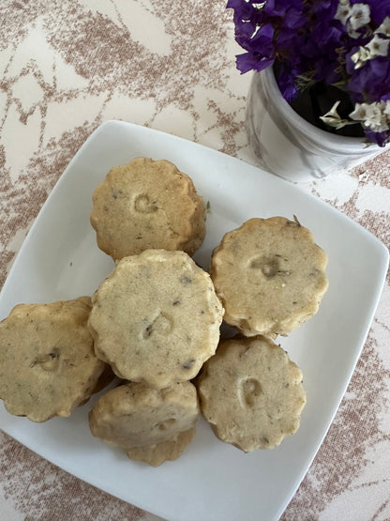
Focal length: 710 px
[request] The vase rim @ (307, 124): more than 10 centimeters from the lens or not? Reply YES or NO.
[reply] YES
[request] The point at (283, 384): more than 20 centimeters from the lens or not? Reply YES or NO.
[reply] YES
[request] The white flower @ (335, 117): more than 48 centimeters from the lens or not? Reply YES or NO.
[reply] NO
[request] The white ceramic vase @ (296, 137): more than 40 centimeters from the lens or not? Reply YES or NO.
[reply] NO
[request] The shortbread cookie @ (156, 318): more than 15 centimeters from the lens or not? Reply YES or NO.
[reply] YES
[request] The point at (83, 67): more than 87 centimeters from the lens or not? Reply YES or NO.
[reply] NO
